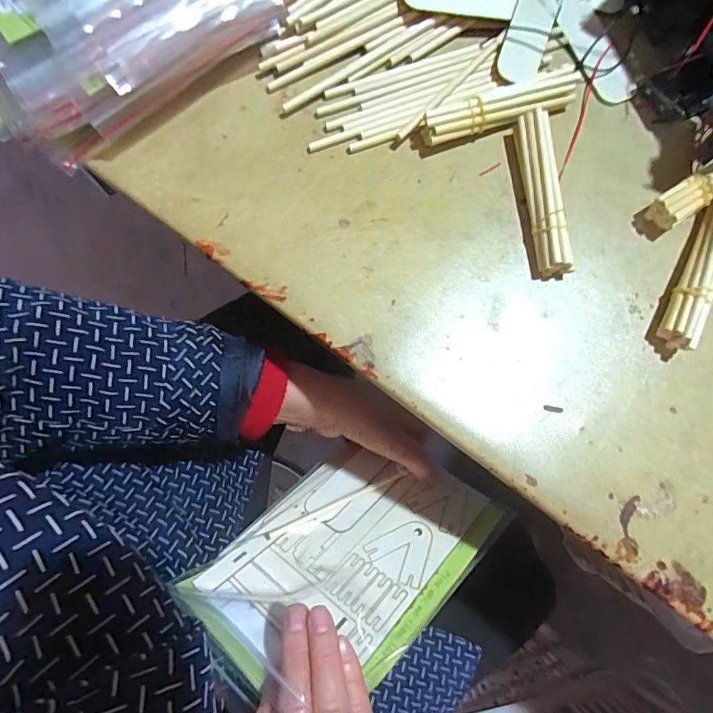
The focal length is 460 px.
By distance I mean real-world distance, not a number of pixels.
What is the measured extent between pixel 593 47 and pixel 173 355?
13.67 inches

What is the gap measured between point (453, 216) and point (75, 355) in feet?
0.806

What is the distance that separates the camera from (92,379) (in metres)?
0.277

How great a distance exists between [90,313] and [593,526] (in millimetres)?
324

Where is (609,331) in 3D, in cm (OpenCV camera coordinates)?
(15.2, -1.5, 27.5)

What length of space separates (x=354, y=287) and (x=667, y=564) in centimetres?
23.2

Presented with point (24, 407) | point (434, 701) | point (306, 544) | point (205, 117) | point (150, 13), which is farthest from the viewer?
point (434, 701)

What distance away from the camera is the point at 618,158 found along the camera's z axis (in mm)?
299

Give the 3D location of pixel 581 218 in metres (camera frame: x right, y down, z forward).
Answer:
(0.142, -0.087, 0.289)

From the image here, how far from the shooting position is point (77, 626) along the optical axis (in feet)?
0.559

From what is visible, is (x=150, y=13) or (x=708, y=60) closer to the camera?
(x=150, y=13)

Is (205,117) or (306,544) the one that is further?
(306,544)

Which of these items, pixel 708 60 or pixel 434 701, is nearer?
pixel 708 60

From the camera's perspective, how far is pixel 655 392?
26.7 centimetres

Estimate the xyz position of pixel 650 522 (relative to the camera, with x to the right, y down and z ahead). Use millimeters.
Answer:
(162, 92, 253)

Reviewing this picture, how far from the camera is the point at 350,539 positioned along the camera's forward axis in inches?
13.56

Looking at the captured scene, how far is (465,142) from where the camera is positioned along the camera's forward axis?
0.295 meters

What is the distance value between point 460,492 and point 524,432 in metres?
0.134

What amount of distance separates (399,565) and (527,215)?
0.828 ft

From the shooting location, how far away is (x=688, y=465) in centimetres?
26.0

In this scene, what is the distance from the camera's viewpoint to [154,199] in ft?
0.929

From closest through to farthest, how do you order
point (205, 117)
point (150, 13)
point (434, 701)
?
point (150, 13)
point (205, 117)
point (434, 701)

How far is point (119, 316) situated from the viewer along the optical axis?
0.298m
